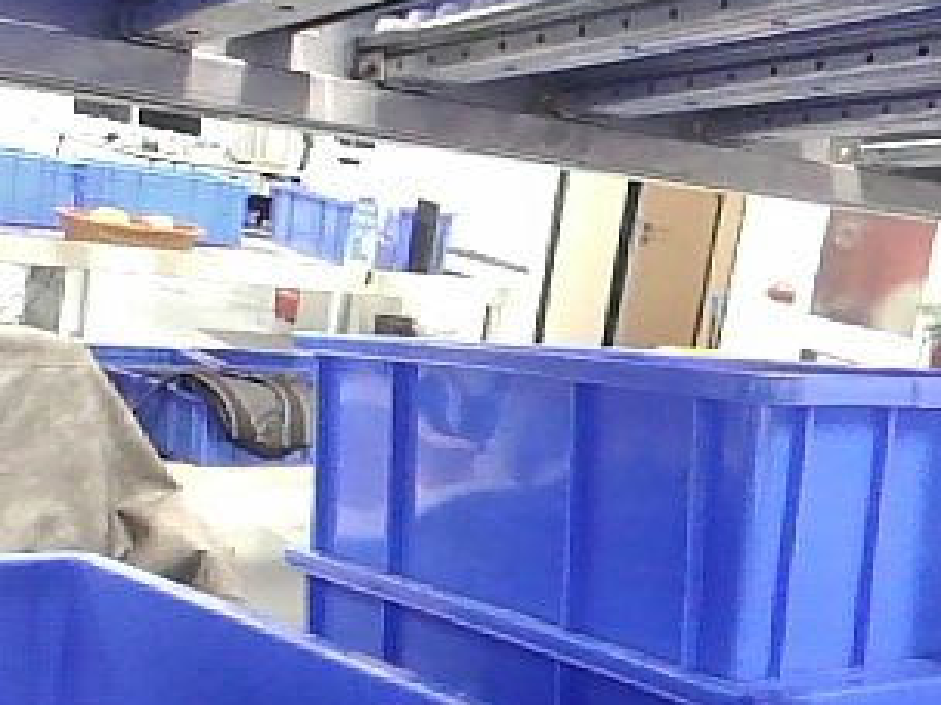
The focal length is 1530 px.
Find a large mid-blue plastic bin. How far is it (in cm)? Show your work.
Location: (722, 517)
Edge pixels: (704, 671), (725, 359)
Span in the image = √((725 - 704)² + (671 - 359)²) = 313 px
Actual span ≈ 15.9 cm
Distance = focal length × actual span / span in the image = 1530 × 15.9 / 313 = 77.7 cm
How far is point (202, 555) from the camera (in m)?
2.056
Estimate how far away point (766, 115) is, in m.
1.089
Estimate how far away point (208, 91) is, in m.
0.925
